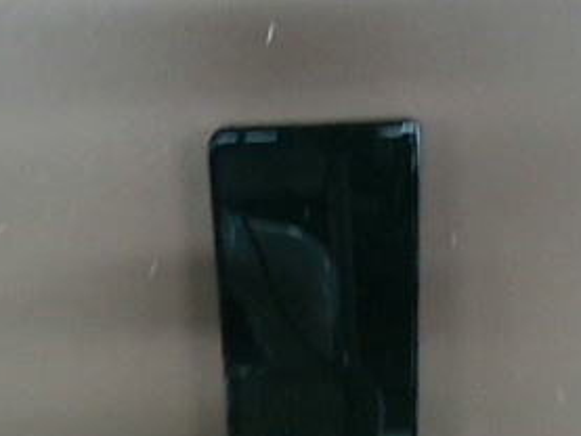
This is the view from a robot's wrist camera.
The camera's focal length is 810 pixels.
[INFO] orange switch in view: no
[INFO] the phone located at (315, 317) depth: 28.5 cm
